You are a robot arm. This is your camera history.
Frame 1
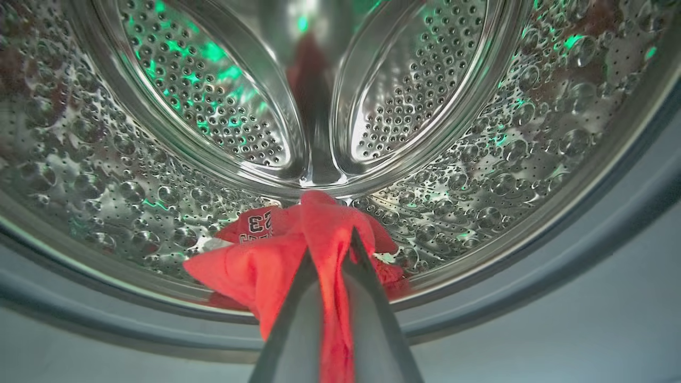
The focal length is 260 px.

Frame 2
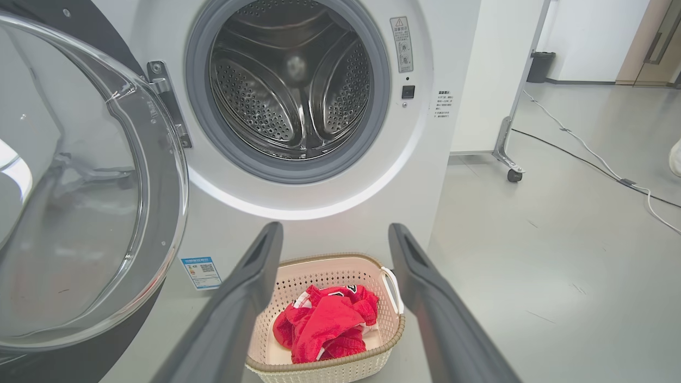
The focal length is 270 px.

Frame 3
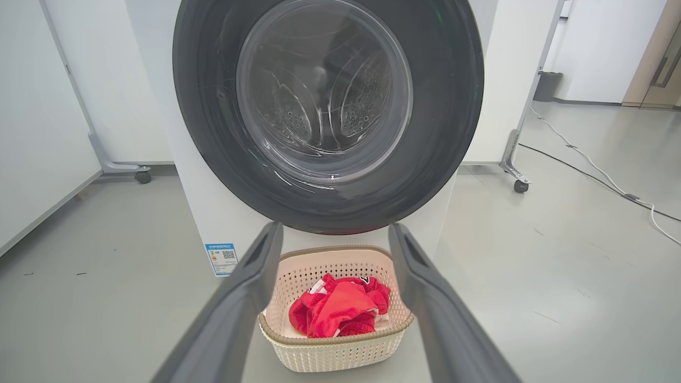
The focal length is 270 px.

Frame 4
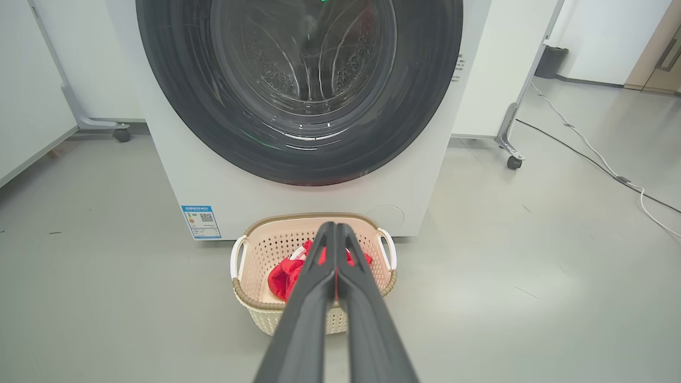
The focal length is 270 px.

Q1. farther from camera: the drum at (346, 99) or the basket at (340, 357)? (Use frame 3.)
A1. the drum

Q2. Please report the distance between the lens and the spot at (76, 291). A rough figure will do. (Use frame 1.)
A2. Looks like 0.14 m.

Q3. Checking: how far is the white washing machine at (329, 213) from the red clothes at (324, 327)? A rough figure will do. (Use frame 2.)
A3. The distance is about 0.21 m.

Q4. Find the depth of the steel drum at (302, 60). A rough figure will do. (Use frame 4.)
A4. Maybe 0.48 m.

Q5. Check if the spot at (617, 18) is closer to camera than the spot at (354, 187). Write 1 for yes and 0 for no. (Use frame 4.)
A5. 0

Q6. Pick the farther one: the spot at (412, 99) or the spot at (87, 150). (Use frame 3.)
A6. It would be the spot at (87, 150).

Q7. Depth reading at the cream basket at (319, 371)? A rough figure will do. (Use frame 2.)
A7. I'd say 0.38 m.

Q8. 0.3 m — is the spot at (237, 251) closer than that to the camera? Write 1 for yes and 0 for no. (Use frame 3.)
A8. 0

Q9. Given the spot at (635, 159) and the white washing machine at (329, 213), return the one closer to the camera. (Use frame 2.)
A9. The white washing machine at (329, 213) is in front.

